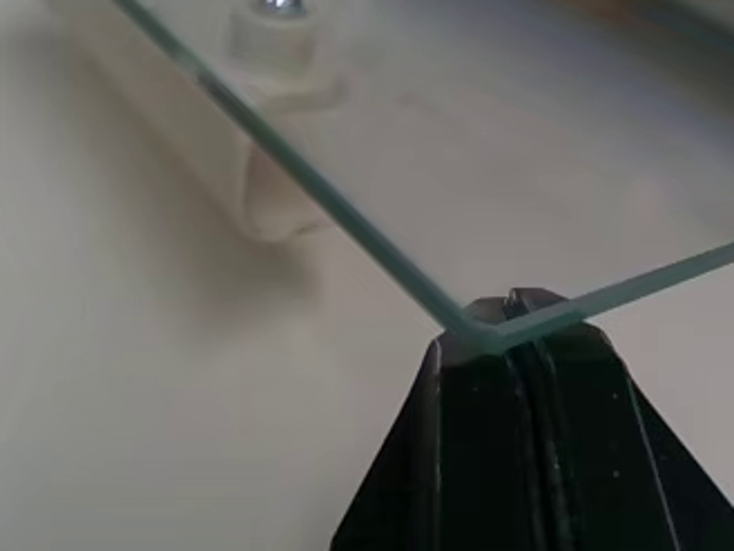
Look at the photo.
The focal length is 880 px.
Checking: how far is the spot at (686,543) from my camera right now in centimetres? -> 6.0 centimeters
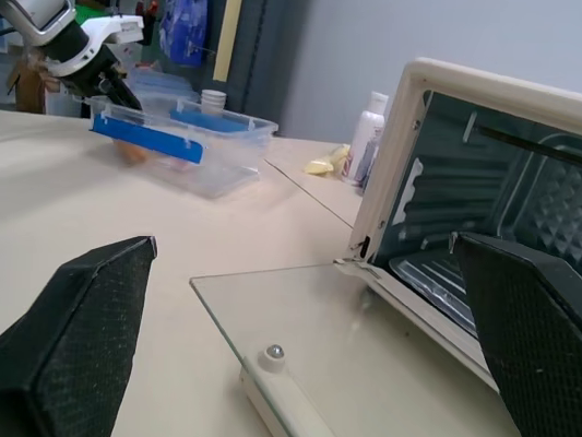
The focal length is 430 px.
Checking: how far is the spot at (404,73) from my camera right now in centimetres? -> 30.2 centimeters
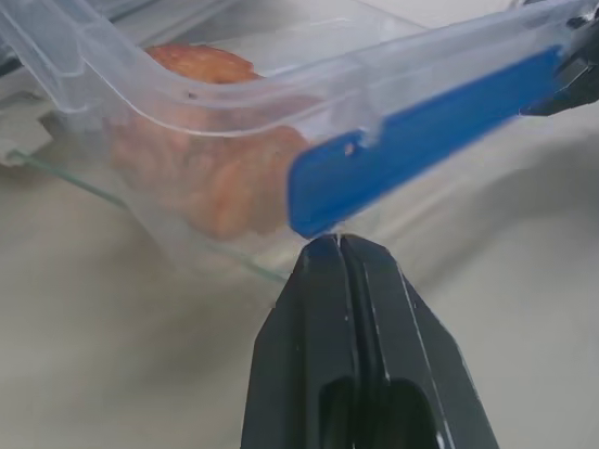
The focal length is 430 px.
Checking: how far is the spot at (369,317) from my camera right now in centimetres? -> 6.4 centimeters
